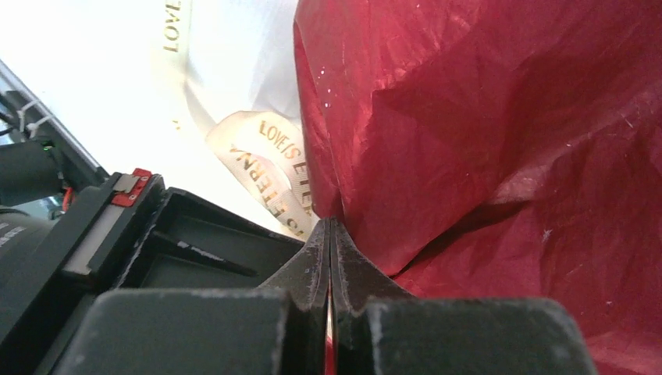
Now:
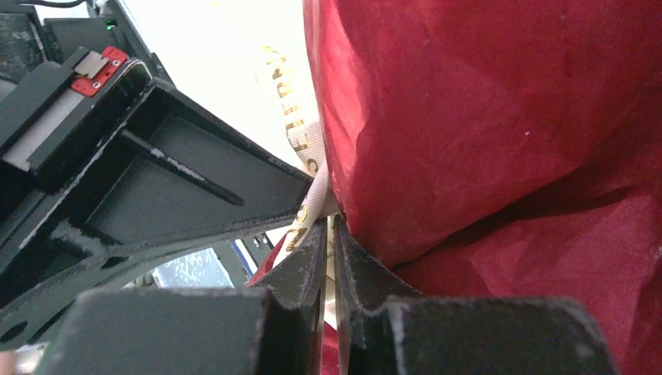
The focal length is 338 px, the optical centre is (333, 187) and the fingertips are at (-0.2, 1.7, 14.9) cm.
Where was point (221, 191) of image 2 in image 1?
[237, 267]
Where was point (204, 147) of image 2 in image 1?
[214, 235]
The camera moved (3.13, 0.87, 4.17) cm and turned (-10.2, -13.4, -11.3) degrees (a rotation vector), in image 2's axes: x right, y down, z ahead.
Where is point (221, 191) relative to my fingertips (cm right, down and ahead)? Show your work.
In image 1: (237, 267)
Lens distortion: small
Without the rotation = (237, 267) rotated by (10.2, 13.4, 11.3) degrees = (312, 192)
Disparity in x = 312 - 221 = 91 px
Pixels from centre = 312 - 333 = -21 px
Depth = (focal length · move right - pixels from centre · move ahead) / disparity = (338 · 3.13 - (-21) · 4.17) / 91 = (1057.94 - (-87.57)) / 91 = 1145.51 / 91 = 12.6 cm
Right of the camera = (x - centre x) · depth / focal length = (221 - 333) · 12.6 / 338 = -4.2 cm
Down from the camera = (y - centre y) · depth / focal length = (191 - 187) · 12.6 / 338 = 0.1 cm
From the fingertips = (right, down, depth) - fingertips = (-4.2, 0.1, 12.6) - (-0.2, 1.7, 14.9) = (-4.0, -1.6, -2.3) cm
If I closed now, would that point be between the fingertips? no
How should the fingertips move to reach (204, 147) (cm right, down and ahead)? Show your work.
In image 1: (214, 235)
Lens distortion: small
Without the rotation = (214, 235) rotated by (10.2, 13.4, 11.3) degrees = (297, 158)
Disparity in x = 297 - 204 = 93 px
Pixels from centre = 297 - 333 = -36 px
Depth = (focal length · move right - pixels from centre · move ahead) / disparity = (338 · 3.13 - (-36) · 4.17) / 93 = (1057.94 - (-150.12)) / 93 = 1208.06 / 93 = 13.0 cm
Right of the camera = (x - centre x) · depth / focal length = (204 - 333) · 13.0 / 338 = -5.0 cm
Down from the camera = (y - centre y) · depth / focal length = (147 - 187) · 13.0 / 338 = -1.5 cm
From the fingertips = (right, down, depth) - fingertips = (-5.0, -1.5, 13.0) - (-0.2, 1.7, 14.9) = (-4.8, -3.2, -1.9) cm
If I closed now, would that point be between the fingertips? no
